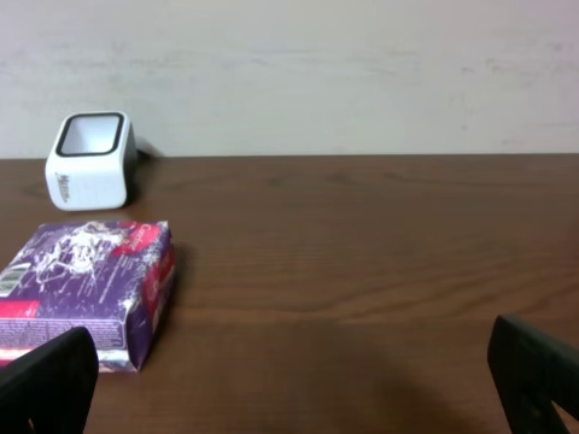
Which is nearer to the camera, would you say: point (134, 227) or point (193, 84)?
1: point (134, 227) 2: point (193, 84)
1
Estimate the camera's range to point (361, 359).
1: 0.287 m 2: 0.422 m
1
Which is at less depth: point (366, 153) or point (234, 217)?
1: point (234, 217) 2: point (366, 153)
1
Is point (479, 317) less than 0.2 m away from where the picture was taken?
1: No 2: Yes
1
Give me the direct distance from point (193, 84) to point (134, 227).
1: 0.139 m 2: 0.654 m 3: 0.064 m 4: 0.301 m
4
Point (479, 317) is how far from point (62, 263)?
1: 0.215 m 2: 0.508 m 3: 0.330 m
3
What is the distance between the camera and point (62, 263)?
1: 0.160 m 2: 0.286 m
2
